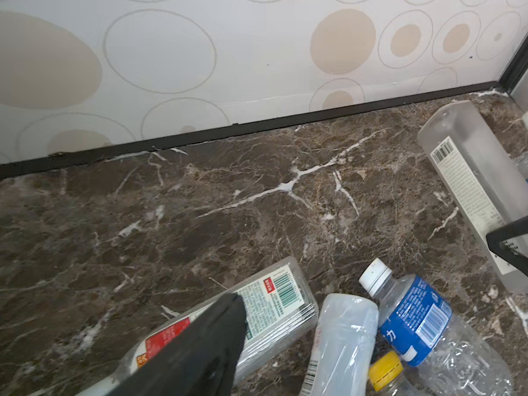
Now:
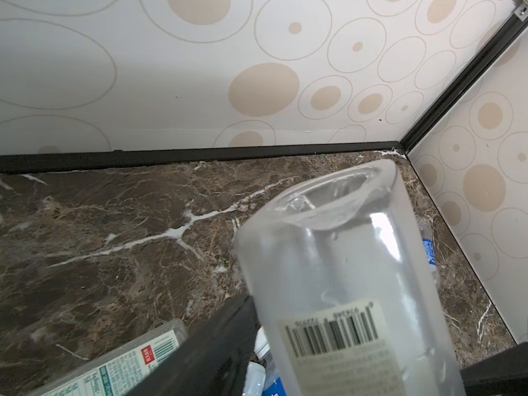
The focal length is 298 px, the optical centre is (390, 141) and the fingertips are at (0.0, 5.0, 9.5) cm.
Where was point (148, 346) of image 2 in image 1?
[269, 277]
